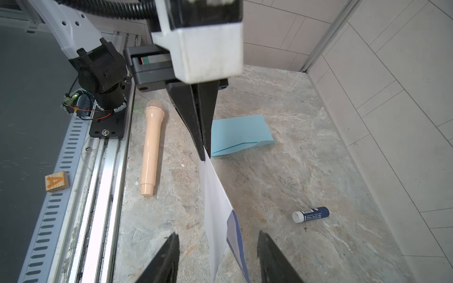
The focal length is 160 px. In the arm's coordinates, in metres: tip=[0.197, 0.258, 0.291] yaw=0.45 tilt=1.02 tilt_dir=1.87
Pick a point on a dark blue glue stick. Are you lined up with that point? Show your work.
Dark blue glue stick: pixel (309, 214)
Going straight down, the gripper lands at: (182, 251)
Error right in the image ≈ 0.303 m
Error up in the image ≈ 0.073 m
Image right, in the arm's axes = (cos(yaw), sin(yaw)) = (cos(0.45), sin(0.45)) = (0.900, 0.435)
Image up, in the arm's axes = (-sin(yaw), cos(yaw)) = (-0.435, 0.900)
Move = error right · image right + error up · image up = 0.303 · (0.900, 0.435) + 0.073 · (-0.435, 0.900) = (0.241, 0.198) m
Goal = tip + move = (0.197, 0.258) + (0.241, 0.198) = (0.438, 0.456) m
Distance to move = √(0.241² + 0.198²) = 0.312 m
Lined up (within 0.02 m)? 0.312 ≥ 0.02, so no
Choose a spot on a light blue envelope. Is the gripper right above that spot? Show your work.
Light blue envelope: pixel (238, 134)
Going straight down, the gripper lands at: (182, 251)
Error right in the image ≈ 0.135 m
Error up in the image ≈ 0.293 m
Image right, in the arm's axes = (cos(yaw), sin(yaw)) = (cos(0.45), sin(0.45)) = (0.900, 0.435)
Image up, in the arm's axes = (-sin(yaw), cos(yaw)) = (-0.435, 0.900)
Move = error right · image right + error up · image up = 0.135 · (0.900, 0.435) + 0.293 · (-0.435, 0.900) = (-0.006, 0.322) m
Goal = tip + move = (0.197, 0.258) + (-0.006, 0.322) = (0.191, 0.580) m
Distance to move = √((-0.006)² + 0.322²) = 0.322 m
Lined up (within 0.02 m)? 0.322 ≥ 0.02, so no
